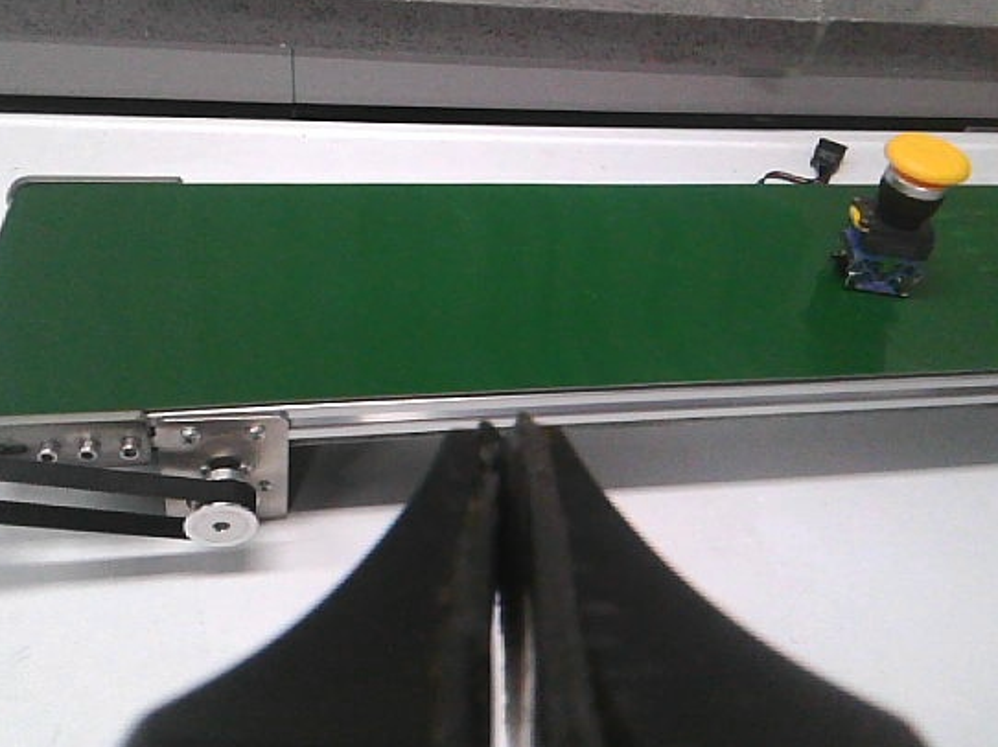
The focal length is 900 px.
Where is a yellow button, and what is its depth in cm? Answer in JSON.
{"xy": [925, 159], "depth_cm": 42.1}
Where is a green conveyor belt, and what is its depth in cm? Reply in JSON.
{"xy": [129, 297], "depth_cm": 39.1}
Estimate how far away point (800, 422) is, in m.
0.479
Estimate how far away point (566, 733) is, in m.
0.065
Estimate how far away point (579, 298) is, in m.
0.425
